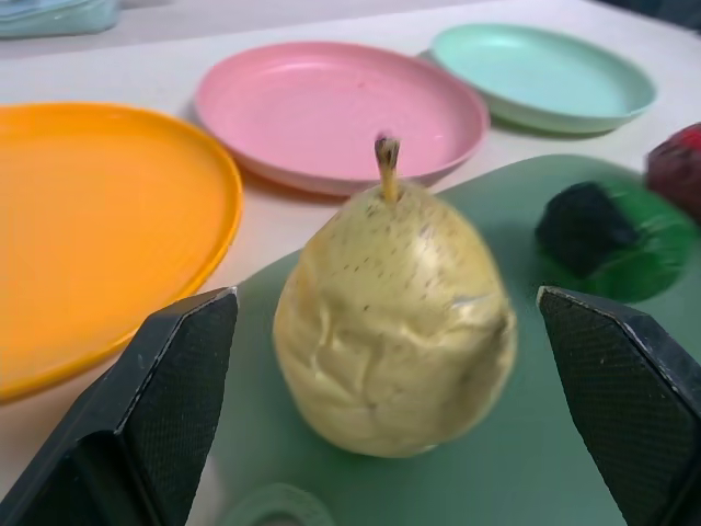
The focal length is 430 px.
At what distance from the camera does pixel (191,186) appear? Tell me briefly.
It's roughly 23.7 cm from the lens.
Checking: how far is pixel (328,197) from my camera right now? Tell me briefly.
Maybe 25.2 cm.
How much is the distance from pixel (593,250) to pixel (156,281)? Tell me briefly.
19.0 cm or so.
Can you tell how much farther the camera is from pixel (156,281) than from pixel (295,483)? Tell me briefly.
Around 5.2 cm deeper.
Pixel (402,77) — depth? Tell me briefly.
It's 35.7 cm away.
the camera and pixel (172,220) less than 31 cm apart?
yep
What's the range from the camera to pixel (593,250)? Tell me briefly.
Maybe 18.3 cm.
